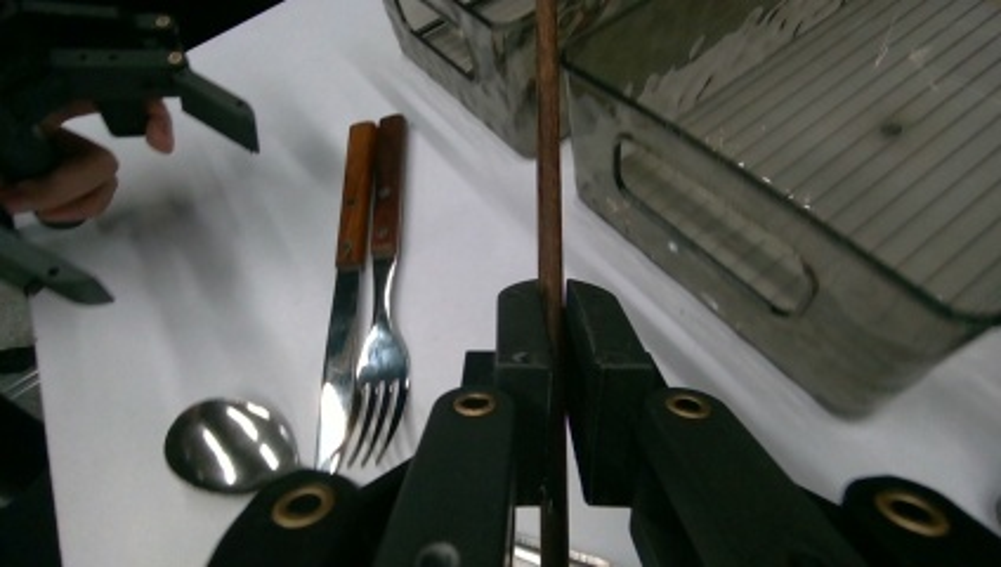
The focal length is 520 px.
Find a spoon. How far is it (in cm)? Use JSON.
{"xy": [230, 452], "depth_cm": 20.0}
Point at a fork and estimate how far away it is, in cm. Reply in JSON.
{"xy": [383, 360], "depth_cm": 22.1}
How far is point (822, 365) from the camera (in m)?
0.165
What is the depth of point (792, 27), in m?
0.272
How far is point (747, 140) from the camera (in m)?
0.248
